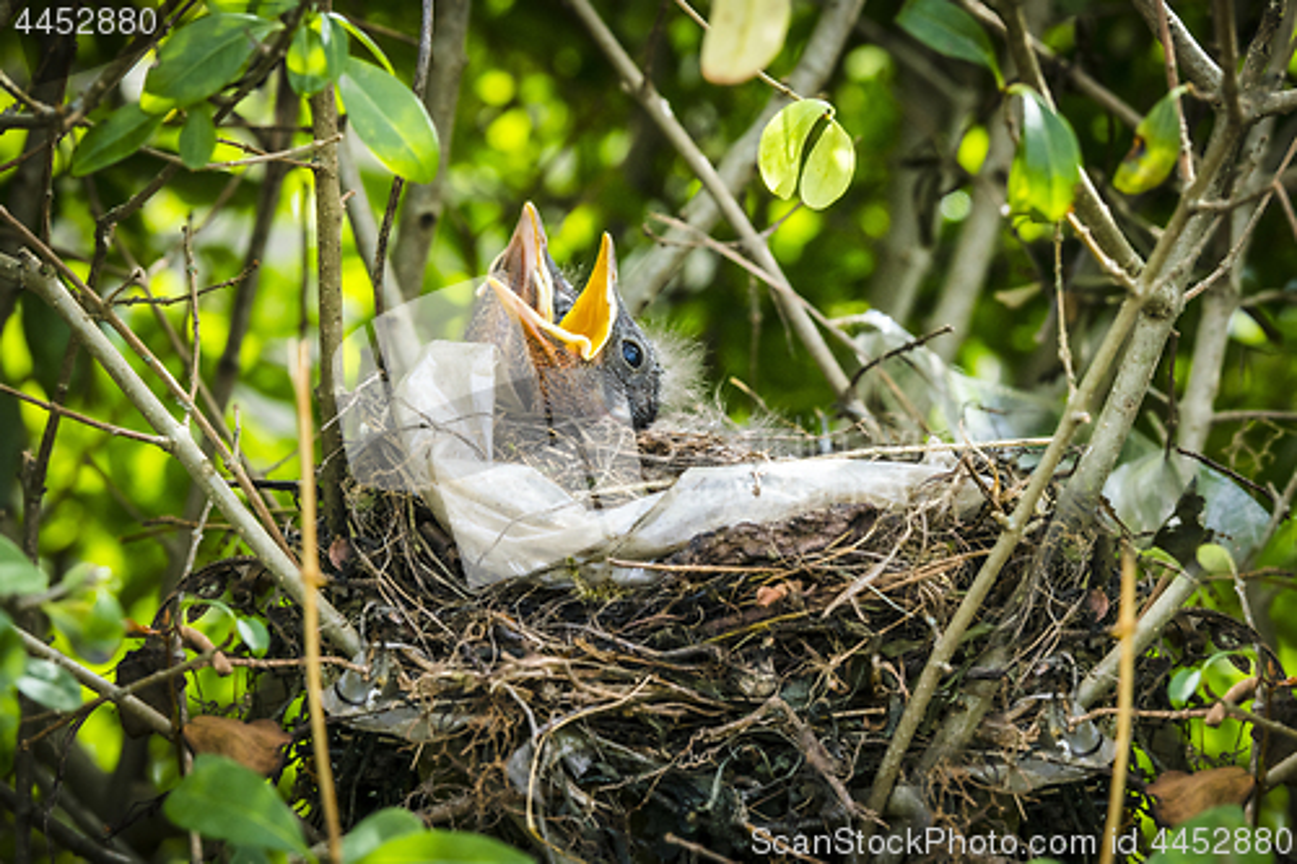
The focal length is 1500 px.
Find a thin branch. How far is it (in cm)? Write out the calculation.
Pixel: (328, 310)
Opposite edges: (328, 3), (333, 533)
Apparent span = sqrt((333 - 328)^2 + (533 - 3)^2) = 530 px
True span: about 10.7 cm
Distance from the camera = focal length * true span / apparent span = 1500 * 10.7 / 530 = 30.3 cm
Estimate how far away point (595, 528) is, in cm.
34.3
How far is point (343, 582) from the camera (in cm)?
33.7
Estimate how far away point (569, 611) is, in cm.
34.0
